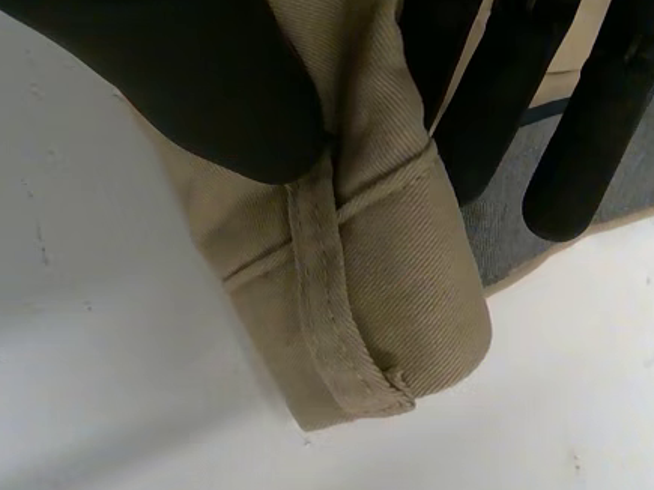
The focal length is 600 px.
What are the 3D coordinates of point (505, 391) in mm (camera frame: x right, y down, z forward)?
(55, 45, 179)

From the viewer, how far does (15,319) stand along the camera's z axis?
0.422 ft

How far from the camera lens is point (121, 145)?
139 millimetres

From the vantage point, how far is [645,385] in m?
0.204

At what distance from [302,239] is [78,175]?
0.184ft

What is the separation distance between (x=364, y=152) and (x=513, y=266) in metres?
0.099

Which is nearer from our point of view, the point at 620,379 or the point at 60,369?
the point at 60,369

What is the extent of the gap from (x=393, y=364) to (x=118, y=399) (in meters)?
0.065

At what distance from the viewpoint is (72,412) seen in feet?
0.432

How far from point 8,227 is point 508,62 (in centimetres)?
11.2

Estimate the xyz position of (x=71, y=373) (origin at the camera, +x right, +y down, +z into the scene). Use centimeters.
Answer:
(-5.4, 2.7, 13.2)

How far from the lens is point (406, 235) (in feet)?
0.331

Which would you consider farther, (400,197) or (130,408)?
(130,408)

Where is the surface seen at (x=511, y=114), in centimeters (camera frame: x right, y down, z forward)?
(4.1, -2.9, 12.8)

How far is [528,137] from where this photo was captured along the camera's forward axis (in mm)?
181

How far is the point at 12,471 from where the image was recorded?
127 mm

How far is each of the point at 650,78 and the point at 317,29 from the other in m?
0.070

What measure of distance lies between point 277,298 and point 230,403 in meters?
0.031

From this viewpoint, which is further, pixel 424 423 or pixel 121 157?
pixel 424 423

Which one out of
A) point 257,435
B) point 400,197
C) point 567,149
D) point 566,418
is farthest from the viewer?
point 566,418

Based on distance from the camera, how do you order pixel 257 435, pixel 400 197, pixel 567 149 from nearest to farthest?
pixel 400 197, pixel 567 149, pixel 257 435

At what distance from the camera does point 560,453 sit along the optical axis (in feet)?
0.609

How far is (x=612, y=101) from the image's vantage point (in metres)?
0.118
